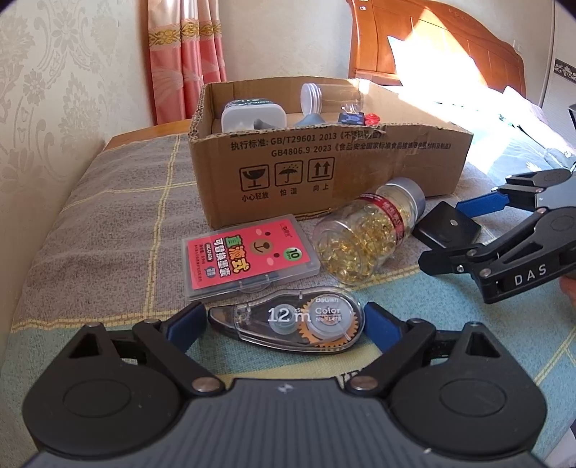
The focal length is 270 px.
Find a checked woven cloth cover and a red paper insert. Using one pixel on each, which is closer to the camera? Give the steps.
Checked woven cloth cover: at (107, 230), depth: about 19.8 cm
Red paper insert: at (248, 255), depth: about 17.6 cm
Depths: 17.6 < 19.8
Answer: red paper insert
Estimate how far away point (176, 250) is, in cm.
19.1
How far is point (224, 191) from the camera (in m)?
0.180
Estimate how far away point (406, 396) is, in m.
0.051
